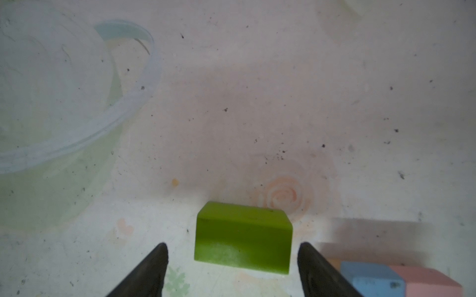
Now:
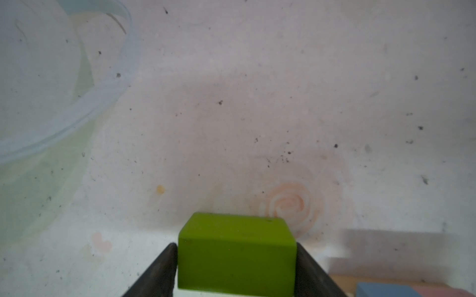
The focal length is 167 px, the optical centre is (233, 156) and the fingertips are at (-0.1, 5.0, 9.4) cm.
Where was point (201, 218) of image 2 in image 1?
[214, 204]
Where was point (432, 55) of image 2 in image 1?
[404, 69]
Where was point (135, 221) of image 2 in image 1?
[154, 209]
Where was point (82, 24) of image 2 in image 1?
[115, 47]
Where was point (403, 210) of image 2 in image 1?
[383, 201]
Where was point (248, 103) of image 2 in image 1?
[249, 110]
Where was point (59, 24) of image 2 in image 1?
[96, 48]
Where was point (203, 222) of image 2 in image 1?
[216, 207]
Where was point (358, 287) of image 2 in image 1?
[341, 265]
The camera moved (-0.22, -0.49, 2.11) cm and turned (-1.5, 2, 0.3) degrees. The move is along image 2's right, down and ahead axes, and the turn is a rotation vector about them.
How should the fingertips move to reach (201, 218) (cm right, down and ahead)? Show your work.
Same point in image 1: (214, 204)
Lens distortion: small
With the camera's turn undone = (214, 204) rotated by (1.5, -2, -0.3) degrees = (208, 200)
Parallax in y = 200 - 218 = -18 px
Pixels from centre = 200 - 156 = 44 px
Depth = (focal length * move down - pixels from centre * move ahead) / parallax = (167 * (-0.49) - 44 * 2.11) / (-18) = (-81.83 - 92.84) / (-18) = -174.67 / (-18) = 9.7 cm
Right of the camera ≈ -1.8 cm
Down from the camera ≈ 3.3 cm
Offset = (right, down, depth) - fingertips = (-1.8, 3.3, 9.7) - (-0.1, 5.0, 9.4) = (-1.7, -1.7, 0.3) cm
Between the fingers? maybe
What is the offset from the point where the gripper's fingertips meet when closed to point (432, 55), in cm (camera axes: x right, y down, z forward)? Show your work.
Same point in image 1: (404, 69)
Lens distortion: small
With the camera's turn undone = (404, 69) rotated by (1.5, -2, -0.3) degrees = (394, 66)
Parallax in x = 394 - 432 = -38 px
Pixels from centre = 394 - 233 = 161 px
Depth = (focal length * move right - pixels from centre * move ahead) / parallax = (167 * (-0.22) - 161 * 2.11) / (-38) = (-36.74 - 339.71) / (-38) = -376.45 / (-38) = 9.9 cm
Right of the camera ≈ 11.8 cm
Down from the camera ≈ -5.7 cm
Offset = (right, down, depth) - fingertips = (11.8, -5.7, 9.9) - (-0.1, 5.0, 9.4) = (11.9, -10.7, 0.5) cm
Between the fingers? no
